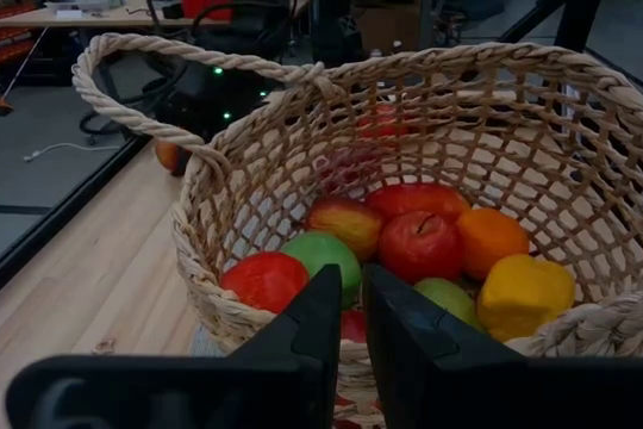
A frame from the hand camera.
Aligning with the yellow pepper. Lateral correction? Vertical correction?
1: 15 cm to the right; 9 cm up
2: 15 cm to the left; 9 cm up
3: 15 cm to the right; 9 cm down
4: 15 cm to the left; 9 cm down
3
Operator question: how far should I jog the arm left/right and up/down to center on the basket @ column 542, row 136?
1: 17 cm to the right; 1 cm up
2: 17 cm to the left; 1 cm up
1
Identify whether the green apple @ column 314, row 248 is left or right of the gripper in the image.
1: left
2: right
1
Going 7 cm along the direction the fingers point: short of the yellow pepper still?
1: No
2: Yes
2
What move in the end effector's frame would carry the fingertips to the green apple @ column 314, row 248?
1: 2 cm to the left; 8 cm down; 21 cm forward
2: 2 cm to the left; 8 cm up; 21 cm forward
1
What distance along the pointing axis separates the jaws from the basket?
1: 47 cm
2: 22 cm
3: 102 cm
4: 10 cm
2
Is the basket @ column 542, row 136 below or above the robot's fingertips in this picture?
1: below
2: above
2
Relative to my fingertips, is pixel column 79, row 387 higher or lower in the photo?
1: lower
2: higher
1
